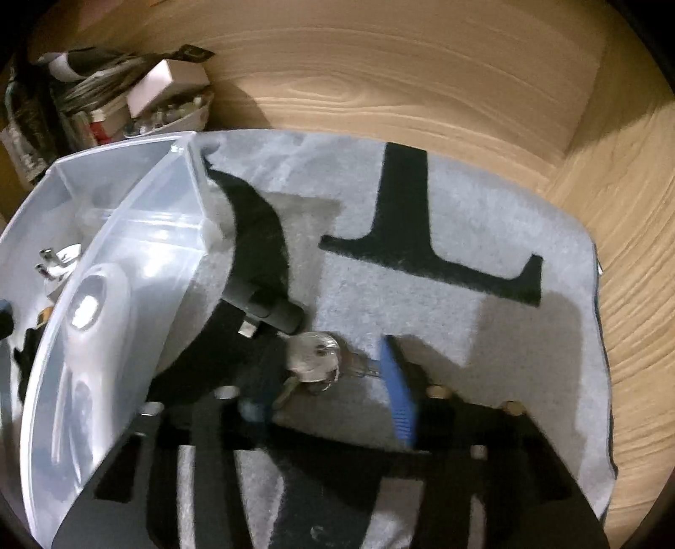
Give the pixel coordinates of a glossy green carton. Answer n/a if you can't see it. n/a
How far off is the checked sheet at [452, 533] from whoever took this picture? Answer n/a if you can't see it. n/a
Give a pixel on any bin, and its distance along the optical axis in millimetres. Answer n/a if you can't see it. [139, 253], 144 millimetres
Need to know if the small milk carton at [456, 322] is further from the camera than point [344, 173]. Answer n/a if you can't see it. n/a
